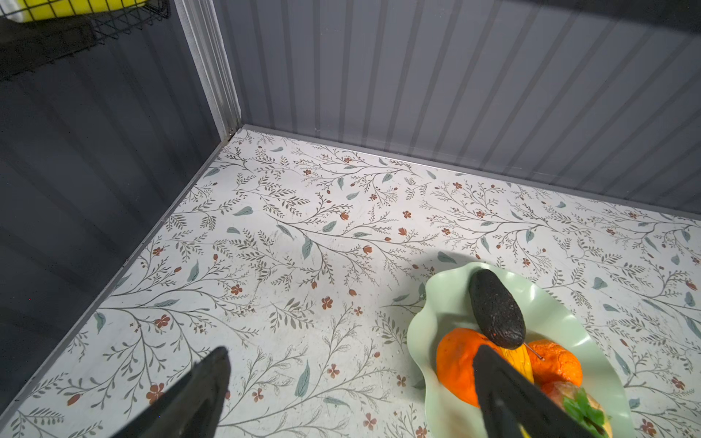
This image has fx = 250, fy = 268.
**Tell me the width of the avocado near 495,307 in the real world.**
4.9 centimeters

